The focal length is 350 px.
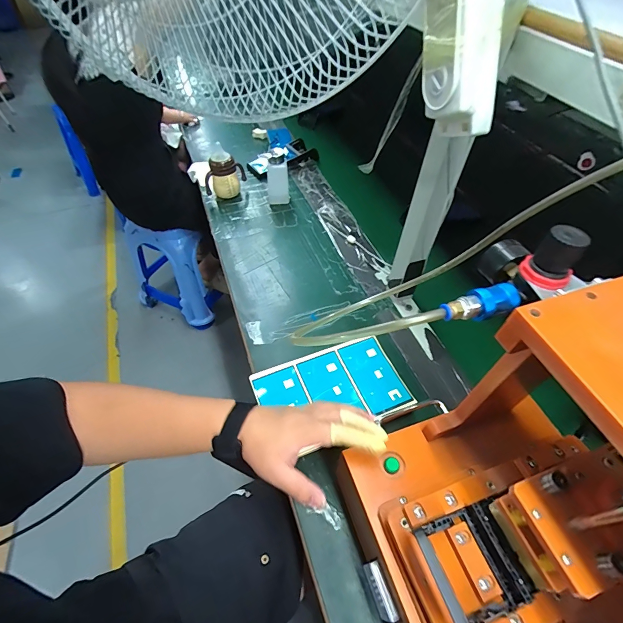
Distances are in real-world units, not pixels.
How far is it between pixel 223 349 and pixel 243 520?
43.65 inches

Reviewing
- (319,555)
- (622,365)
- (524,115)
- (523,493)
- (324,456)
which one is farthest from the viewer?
(524,115)

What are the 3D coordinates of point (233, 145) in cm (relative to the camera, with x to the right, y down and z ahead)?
(-27.4, -58.3, 121.7)

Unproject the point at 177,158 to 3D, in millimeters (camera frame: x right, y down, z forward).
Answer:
(-465, -532, 1199)

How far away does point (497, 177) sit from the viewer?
1.369 m

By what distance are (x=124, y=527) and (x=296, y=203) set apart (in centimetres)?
86.2

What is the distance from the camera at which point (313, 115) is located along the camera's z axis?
128.6 centimetres

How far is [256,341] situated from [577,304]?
0.504 metres

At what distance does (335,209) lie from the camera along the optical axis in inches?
36.87

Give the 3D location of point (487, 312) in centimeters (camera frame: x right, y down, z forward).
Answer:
(14.6, 0.1, 28.7)

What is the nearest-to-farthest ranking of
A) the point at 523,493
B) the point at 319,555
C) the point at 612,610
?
the point at 523,493, the point at 612,610, the point at 319,555

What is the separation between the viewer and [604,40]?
295mm

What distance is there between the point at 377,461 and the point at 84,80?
118.8 cm

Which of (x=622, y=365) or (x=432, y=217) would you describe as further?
(x=432, y=217)

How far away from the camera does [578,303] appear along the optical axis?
24.1 centimetres

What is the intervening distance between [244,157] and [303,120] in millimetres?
260

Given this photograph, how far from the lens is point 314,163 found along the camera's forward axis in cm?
110.4

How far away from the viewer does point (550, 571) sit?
0.863ft

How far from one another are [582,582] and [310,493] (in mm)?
219

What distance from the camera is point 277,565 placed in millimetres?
485

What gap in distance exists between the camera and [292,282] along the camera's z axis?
75.2 cm

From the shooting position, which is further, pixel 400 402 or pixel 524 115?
pixel 524 115

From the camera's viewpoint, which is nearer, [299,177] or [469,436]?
[469,436]
